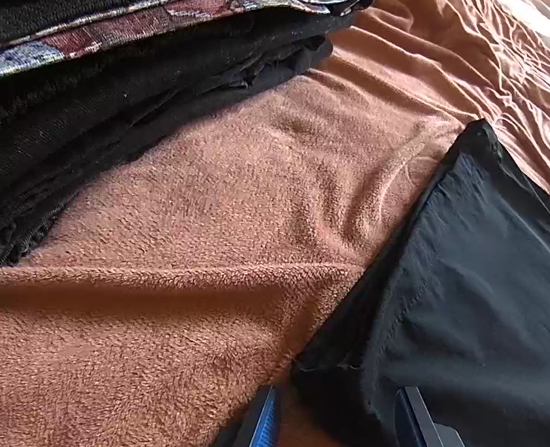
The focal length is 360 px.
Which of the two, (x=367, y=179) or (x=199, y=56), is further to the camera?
(x=367, y=179)

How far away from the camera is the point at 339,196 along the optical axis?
175mm

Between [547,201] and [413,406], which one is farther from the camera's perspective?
[547,201]

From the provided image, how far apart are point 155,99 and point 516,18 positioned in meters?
0.90

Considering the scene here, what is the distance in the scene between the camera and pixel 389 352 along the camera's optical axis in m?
0.12

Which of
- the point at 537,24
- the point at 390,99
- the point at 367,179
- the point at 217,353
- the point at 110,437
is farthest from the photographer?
the point at 537,24

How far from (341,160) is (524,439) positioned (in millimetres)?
171

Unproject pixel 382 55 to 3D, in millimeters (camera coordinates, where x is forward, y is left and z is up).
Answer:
(300, -91, 161)

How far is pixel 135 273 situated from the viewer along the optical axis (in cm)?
11.2

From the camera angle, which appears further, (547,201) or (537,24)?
(537,24)

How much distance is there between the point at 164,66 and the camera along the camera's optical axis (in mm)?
106

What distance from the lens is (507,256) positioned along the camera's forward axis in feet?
0.58

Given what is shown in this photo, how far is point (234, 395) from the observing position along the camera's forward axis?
104mm

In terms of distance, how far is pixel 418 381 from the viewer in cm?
11.6

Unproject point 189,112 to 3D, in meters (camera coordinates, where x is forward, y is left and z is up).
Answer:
(0.158, 0.040, 0.052)

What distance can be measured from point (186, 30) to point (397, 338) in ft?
0.44

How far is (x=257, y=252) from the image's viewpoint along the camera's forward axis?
0.473ft

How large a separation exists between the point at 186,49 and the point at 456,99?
0.922 feet

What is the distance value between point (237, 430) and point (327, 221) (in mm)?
103

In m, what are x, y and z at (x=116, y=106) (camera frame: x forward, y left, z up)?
(0.097, 0.048, 0.037)

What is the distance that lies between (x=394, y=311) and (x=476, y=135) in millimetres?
171

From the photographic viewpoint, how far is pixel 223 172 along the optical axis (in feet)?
0.54

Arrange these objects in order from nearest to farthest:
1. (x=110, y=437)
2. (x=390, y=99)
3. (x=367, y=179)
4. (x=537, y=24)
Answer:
(x=110, y=437), (x=367, y=179), (x=390, y=99), (x=537, y=24)
